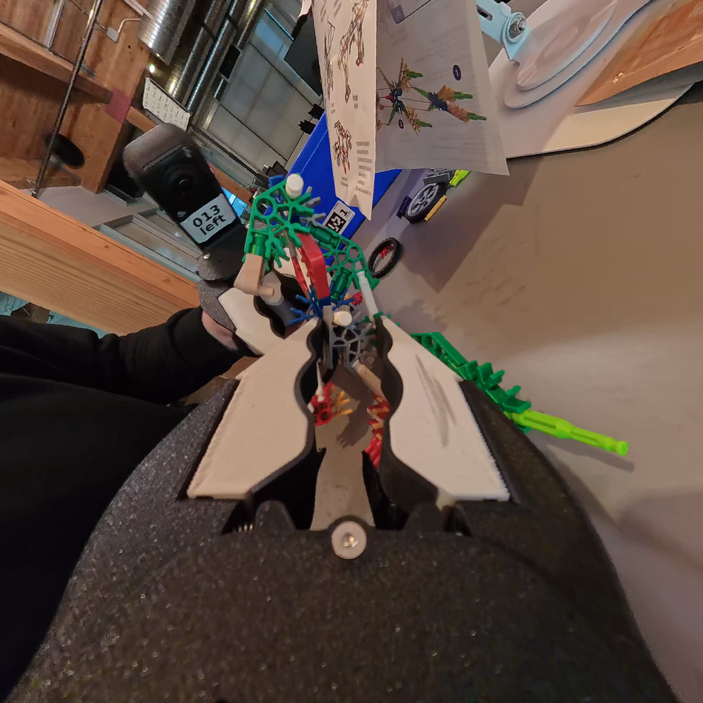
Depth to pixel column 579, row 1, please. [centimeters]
22.6 cm

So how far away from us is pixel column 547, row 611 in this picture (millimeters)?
43 mm

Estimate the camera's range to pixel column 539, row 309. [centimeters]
15.2 cm

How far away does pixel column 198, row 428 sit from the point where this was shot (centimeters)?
7.7 cm

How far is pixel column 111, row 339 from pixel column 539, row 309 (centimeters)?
49.6 cm

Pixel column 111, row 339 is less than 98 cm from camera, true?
yes

